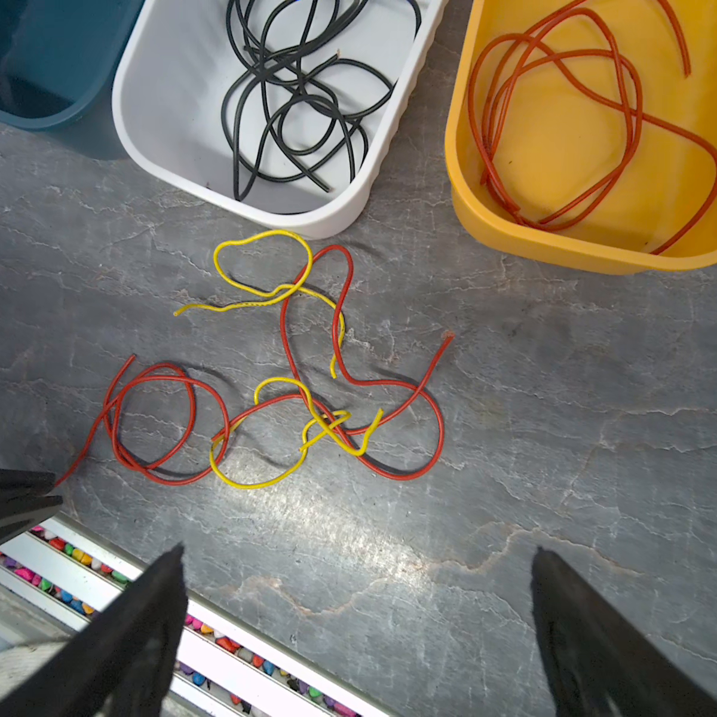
Sliding the camera sideways to get the white bin at (177,73) out of the shot quickest, which way should it move, left or right?

right

For the quickest grab of the teal bin at (18,58), should the gripper parked at the right or left edge of the picture be used?

left

